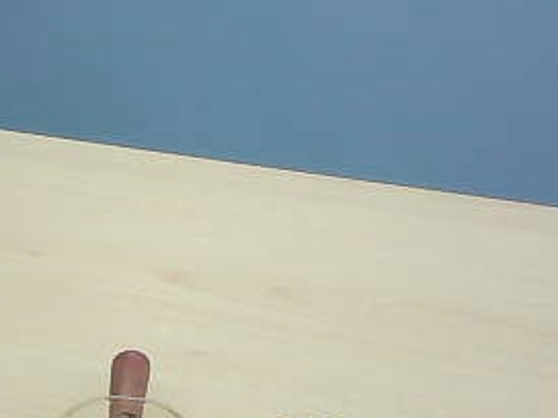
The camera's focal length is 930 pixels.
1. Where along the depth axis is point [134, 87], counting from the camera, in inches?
Roughly 74.9 in from the viewpoint.
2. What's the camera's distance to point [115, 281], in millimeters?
575 mm, roughly.
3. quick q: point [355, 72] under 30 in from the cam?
no
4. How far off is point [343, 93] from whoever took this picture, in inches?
75.5 in from the camera.
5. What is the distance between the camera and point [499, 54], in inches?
It's 73.6 in away.
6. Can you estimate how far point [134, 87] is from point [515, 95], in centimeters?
~74.6 cm
